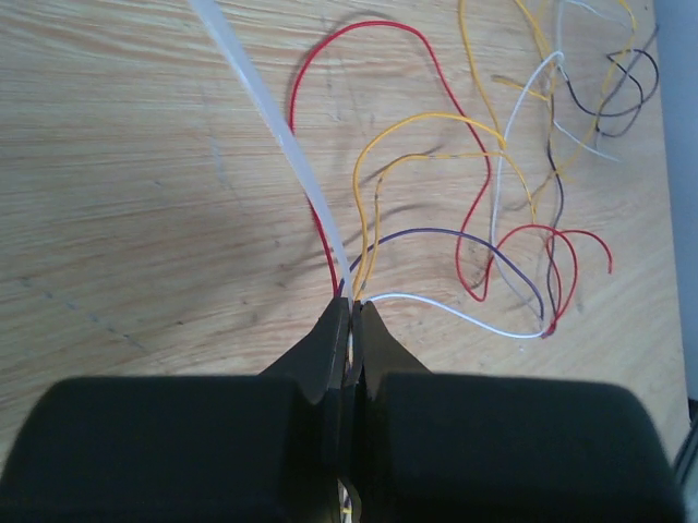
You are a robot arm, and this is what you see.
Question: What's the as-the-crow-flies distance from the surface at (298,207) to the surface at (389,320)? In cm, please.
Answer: 7.7 cm.

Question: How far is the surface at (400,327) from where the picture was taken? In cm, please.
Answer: 22.2 cm.

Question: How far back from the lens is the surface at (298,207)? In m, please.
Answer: 0.182 m.

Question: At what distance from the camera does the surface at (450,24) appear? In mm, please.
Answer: 253 mm.

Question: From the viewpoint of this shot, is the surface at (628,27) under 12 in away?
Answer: No.

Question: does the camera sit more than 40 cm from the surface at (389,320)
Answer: No.

